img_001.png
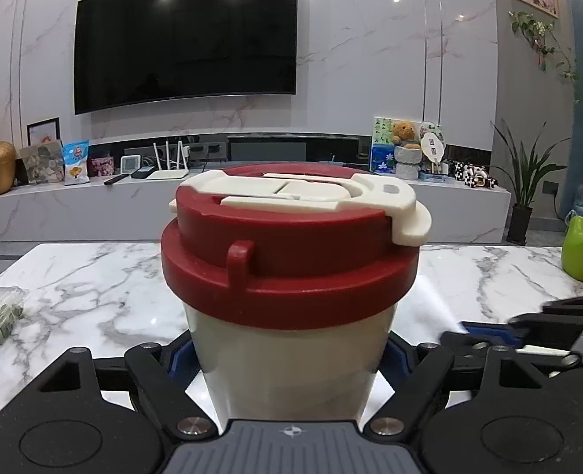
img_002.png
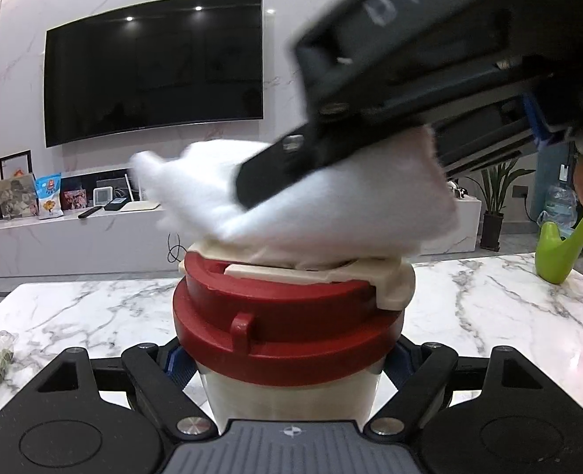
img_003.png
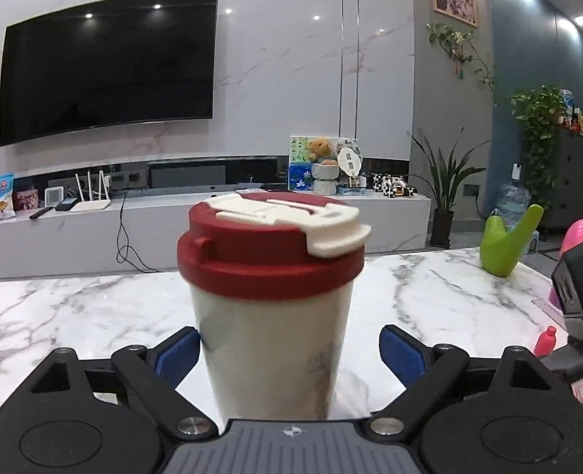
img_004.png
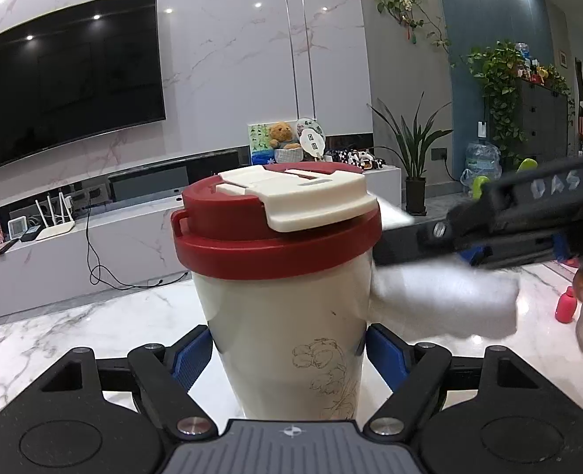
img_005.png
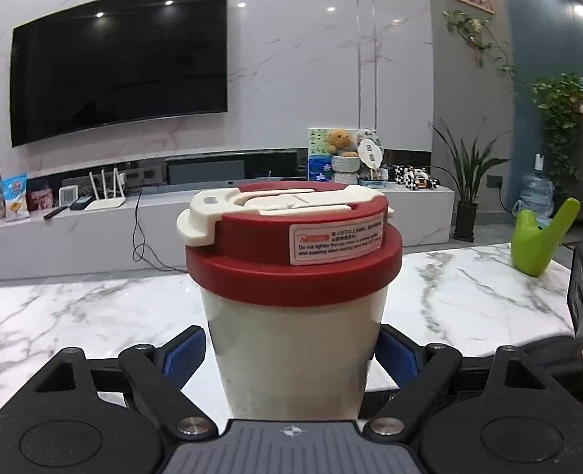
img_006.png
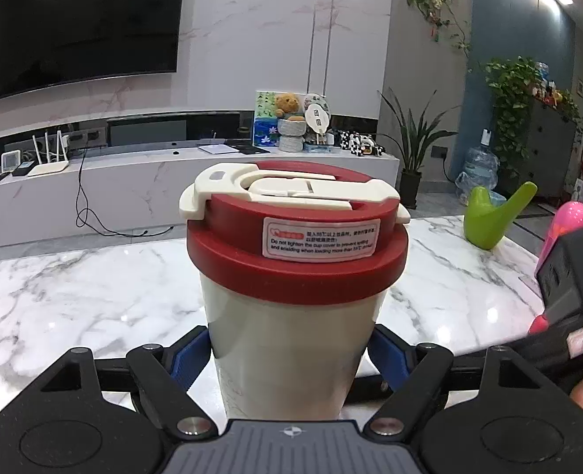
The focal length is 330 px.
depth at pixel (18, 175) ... 115.5 cm
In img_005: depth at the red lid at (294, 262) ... 9.0 cm
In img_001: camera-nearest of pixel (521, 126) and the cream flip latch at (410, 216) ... The cream flip latch at (410, 216)
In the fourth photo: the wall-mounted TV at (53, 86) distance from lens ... 112.6 cm
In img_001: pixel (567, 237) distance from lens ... 46.2 cm
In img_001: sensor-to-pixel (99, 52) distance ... 135.8 cm
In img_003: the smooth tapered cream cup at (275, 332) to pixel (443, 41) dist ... 237.1 cm
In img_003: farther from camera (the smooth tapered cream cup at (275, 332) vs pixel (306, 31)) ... Pixel (306, 31)
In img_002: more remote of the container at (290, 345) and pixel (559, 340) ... Pixel (559, 340)
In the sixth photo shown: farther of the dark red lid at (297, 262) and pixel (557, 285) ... Pixel (557, 285)
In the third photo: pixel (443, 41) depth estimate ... 175.8 cm
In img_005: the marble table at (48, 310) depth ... 38.4 cm
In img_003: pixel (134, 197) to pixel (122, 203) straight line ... 14.1 cm
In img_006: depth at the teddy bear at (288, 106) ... 162.8 cm
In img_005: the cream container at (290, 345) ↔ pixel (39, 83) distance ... 198.7 cm
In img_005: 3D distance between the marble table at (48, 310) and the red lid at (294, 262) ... 47.9 cm
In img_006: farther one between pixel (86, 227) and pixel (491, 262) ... Pixel (86, 227)
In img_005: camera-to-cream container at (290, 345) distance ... 9.8 cm
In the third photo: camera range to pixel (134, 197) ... 157.5 cm
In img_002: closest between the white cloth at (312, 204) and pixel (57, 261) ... The white cloth at (312, 204)
